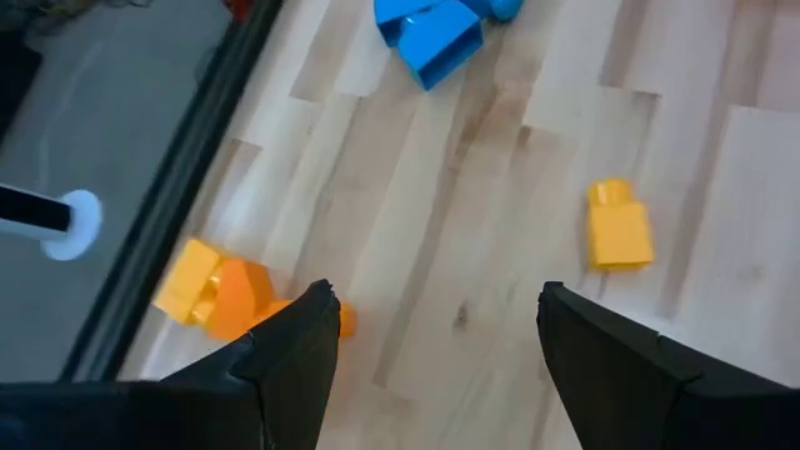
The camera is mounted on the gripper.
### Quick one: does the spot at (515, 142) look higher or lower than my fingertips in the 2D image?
higher

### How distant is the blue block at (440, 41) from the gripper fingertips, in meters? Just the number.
0.265

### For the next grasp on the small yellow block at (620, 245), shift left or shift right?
right

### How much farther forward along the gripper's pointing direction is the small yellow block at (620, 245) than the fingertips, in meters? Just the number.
0.130

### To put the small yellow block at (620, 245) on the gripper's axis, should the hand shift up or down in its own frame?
down

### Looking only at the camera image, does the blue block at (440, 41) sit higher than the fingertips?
yes

